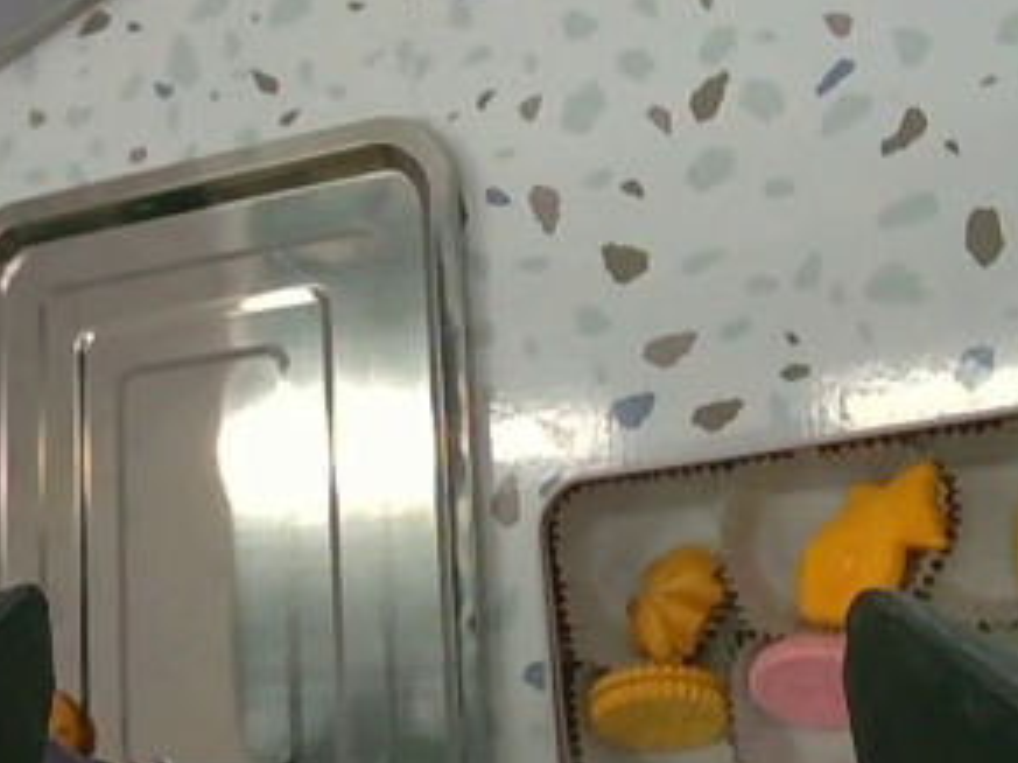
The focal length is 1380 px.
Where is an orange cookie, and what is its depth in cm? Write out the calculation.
Pixel: (862, 551)
Opposite edges: (800, 597), (940, 486)
Apparent size = √((940 - 800)² + (597 - 486)²) = 179 px
True size ≈ 5.7 cm
Distance from the camera = focal length × true size / apparent size = 1380 × 5.7 / 179 = 43.9 cm
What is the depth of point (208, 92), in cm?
61.1
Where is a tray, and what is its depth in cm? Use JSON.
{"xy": [208, 386], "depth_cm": 59.3}
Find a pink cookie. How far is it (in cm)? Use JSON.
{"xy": [799, 673], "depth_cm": 43.8}
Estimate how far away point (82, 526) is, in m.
0.611
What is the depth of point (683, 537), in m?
0.486
